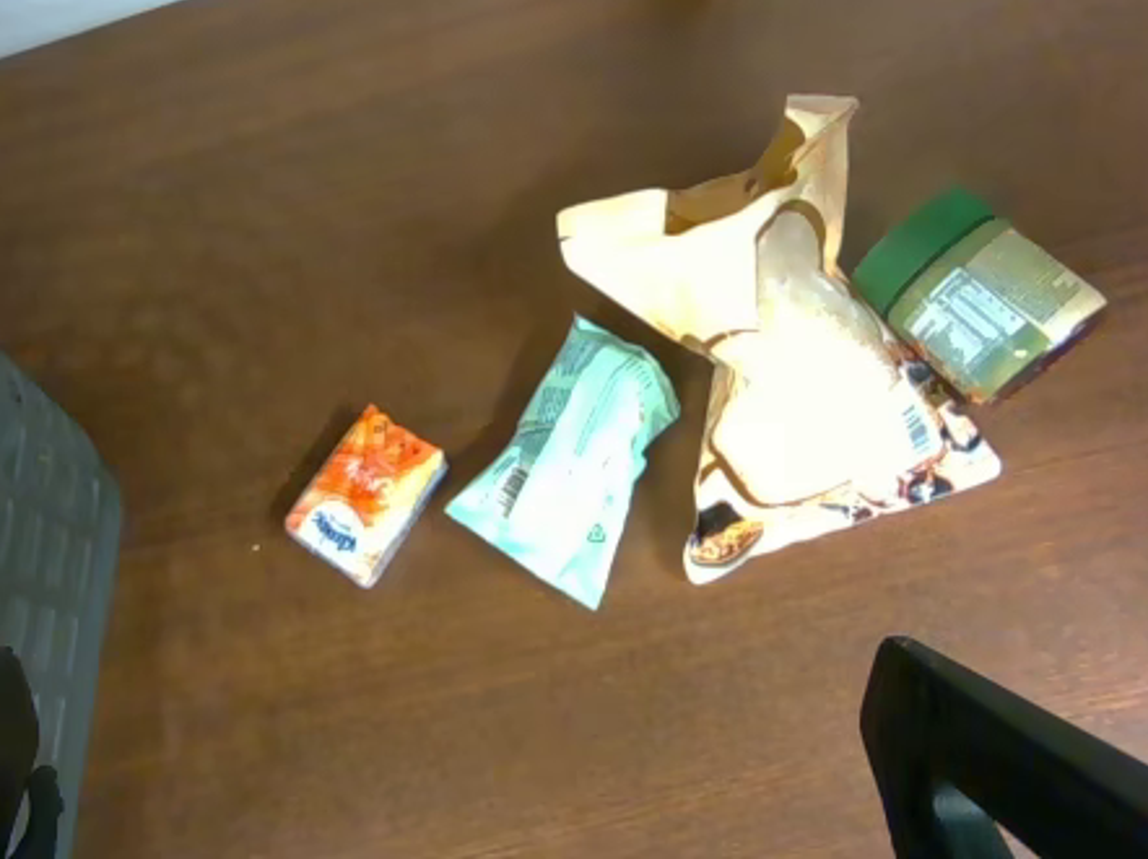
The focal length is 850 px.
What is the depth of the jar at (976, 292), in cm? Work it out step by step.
Actual size ~ 8.4 cm
Endpoints: (903, 223), (1048, 361)
Apparent size = sqrt((1048 - 903)**2 + (361 - 223)**2) = 200 px
Distance = focal length * actual size / apparent size = 850 * 8.4 / 200 = 35.7 cm
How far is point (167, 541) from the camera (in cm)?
45.1
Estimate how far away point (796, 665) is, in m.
0.372
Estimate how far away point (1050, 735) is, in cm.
7.1
